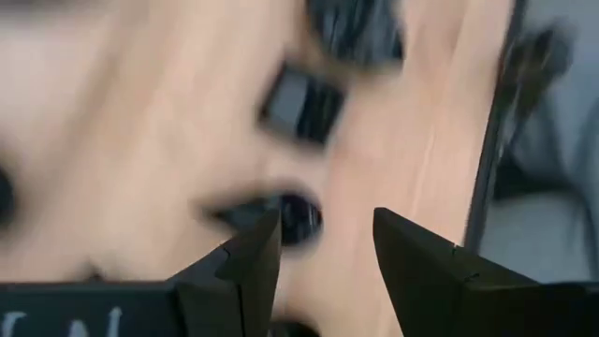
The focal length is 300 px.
which nearer the point at <428, 133> or the point at <208, 266> = point at <208, 266>
depth to the point at <383, 82> (centimetres) = 28.1
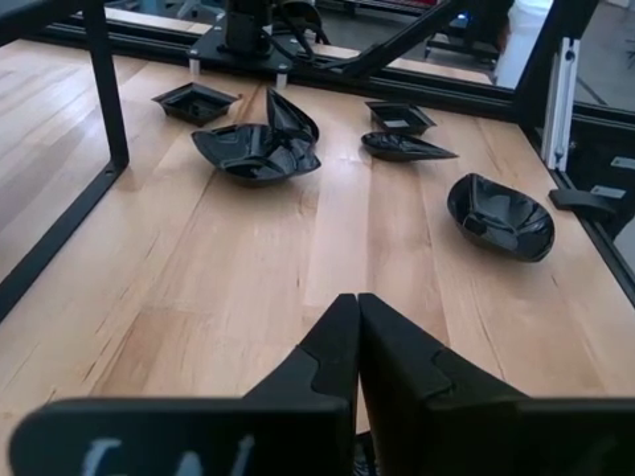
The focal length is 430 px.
which nearer the point at <160, 302> or the point at <273, 79> = point at <160, 302>
depth to the point at <28, 311> (centimetres) = 23.9
